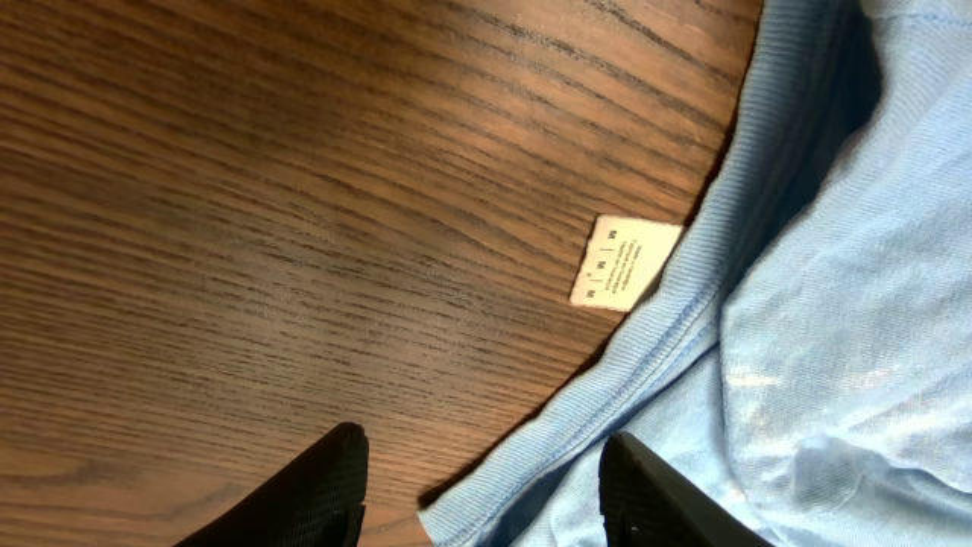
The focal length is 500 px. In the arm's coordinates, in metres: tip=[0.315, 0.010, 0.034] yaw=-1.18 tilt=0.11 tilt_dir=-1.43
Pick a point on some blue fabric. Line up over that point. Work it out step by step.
Blue fabric: pixel (784, 371)
Where the gripper would land: (467, 325)
Offset right in the image ≈ 0.099 m
Offset up in the image ≈ -0.024 m
Image right, in the arm's axes = (cos(yaw), sin(yaw)) = (cos(-1.18), sin(-1.18)) = (0.381, -0.925)
Image up, in the arm's axes = (-sin(yaw), cos(yaw)) = (0.925, 0.381)
Move = offset right × image right + offset up × image up = 0.099 × (0.381, -0.925) + (-0.024) × (0.925, 0.381) = (0.016, -0.101) m
Goal = tip + move = (0.315, 0.010) + (0.016, -0.101) = (0.331, -0.091) m
Length of the move = √(0.016² + (-0.101)²) = 0.102 m
Lined up before moving (within 0.02 m)? 0.102 ≥ 0.02, so no
